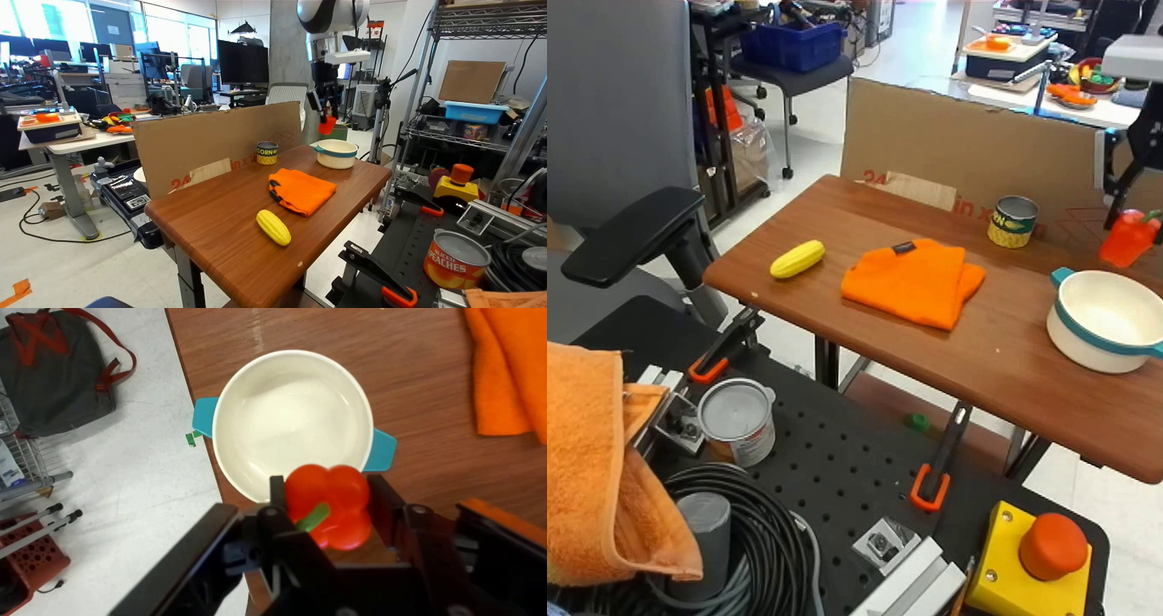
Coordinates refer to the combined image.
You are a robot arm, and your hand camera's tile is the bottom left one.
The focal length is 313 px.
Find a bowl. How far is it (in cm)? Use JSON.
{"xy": [291, 410], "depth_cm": 29.2}
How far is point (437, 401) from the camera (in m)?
0.275
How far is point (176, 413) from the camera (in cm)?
103.7
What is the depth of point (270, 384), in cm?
28.6
